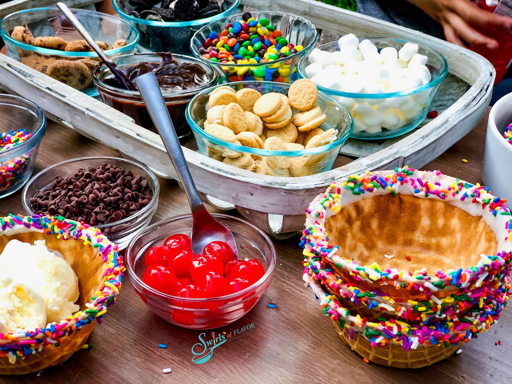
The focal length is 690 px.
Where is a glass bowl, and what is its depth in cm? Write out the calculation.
Location: (295, 156)
Endpoints: (188, 120), (344, 141)
Size in the image = √((344 - 188)² + (141 - 120)²) = 157 px
True size ≈ 13.6 cm
Depth = focal length · true size / size in the image = 690 · 13.6 / 157 = 59.8 cm
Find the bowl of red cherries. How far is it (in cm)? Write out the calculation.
Location: (200, 274)
Endpoints: (128, 270), (272, 273)
Size in the image = √((272 - 128)² + (273 - 270)²) = 144 px
True size ≈ 10.4 cm
Depth = focal length · true size / size in the image = 690 · 10.4 / 144 = 49.8 cm
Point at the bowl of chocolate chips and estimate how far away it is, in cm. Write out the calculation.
Location: (96, 195)
Endpoints: (25, 187), (157, 202)
Size in the image = √((157 - 25)² + (202 - 187)²) = 133 px
True size ≈ 11.0 cm
Depth = focal length · true size / size in the image = 690 · 11.0 / 133 = 57.1 cm
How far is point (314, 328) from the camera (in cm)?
51.2
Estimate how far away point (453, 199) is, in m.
0.491
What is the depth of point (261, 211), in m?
0.548
